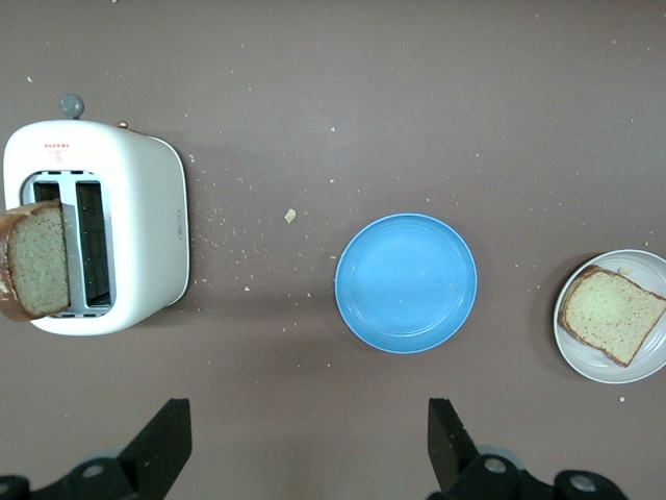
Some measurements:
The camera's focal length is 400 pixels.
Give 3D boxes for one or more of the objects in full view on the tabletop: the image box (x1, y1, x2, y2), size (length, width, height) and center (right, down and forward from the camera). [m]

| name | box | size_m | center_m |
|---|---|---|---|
| blue plate | [335, 214, 478, 354] | [0.195, 0.193, 0.017] | [0.103, 0.048, 0.575] |

